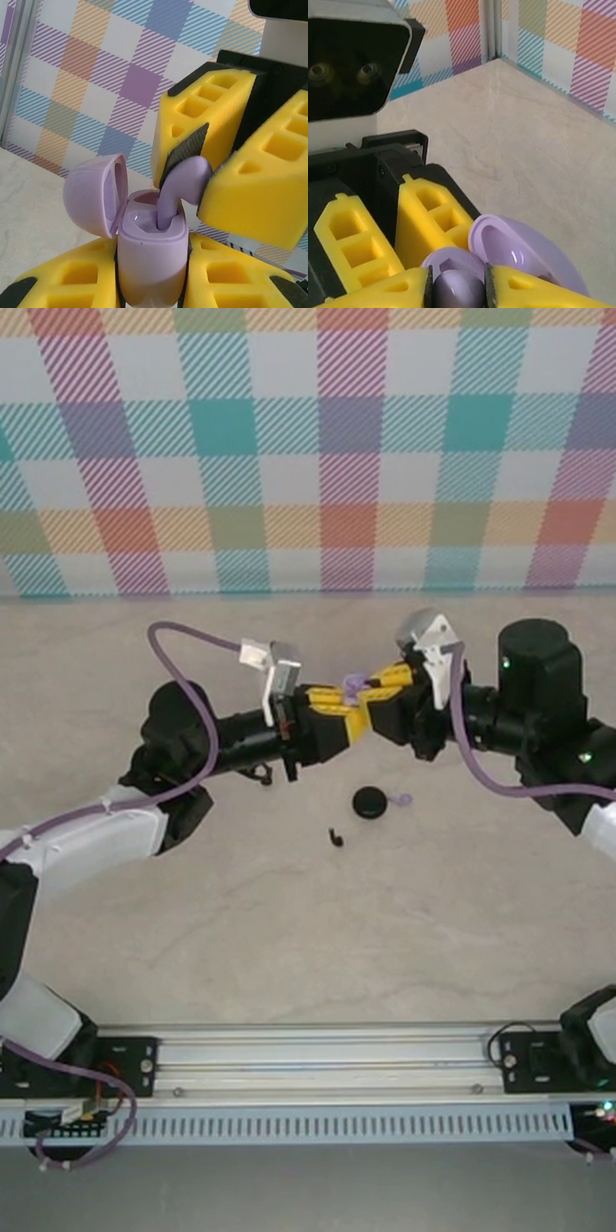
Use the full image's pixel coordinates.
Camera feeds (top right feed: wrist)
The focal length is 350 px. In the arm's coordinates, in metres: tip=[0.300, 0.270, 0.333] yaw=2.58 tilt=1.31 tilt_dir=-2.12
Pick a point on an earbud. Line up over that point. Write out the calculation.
Earbud: pixel (459, 304)
Going straight down, the gripper lands at: (458, 286)
Offset right in the picture ≈ 0.000 m
Offset up in the picture ≈ -0.008 m
Picture right, in the arm's axes = (cos(yaw), sin(yaw)) = (cos(2.58), sin(2.58)) = (-0.846, 0.533)
Picture up, in the arm's axes = (-sin(yaw), cos(yaw)) = (-0.533, -0.846)
Move = offset right × picture right + offset up × picture up = 0.000 × (-0.846, 0.533) + (-0.008) × (-0.533, -0.846) = (0.004, 0.007) m
New position = tip + move = (0.300, 0.270) + (0.004, 0.007) = (0.304, 0.277) m
Distance to move = √(0.004² + 0.007²) = 0.008 m
Lined up already (within 0.02 m)? 0.008 < 0.02, so yes
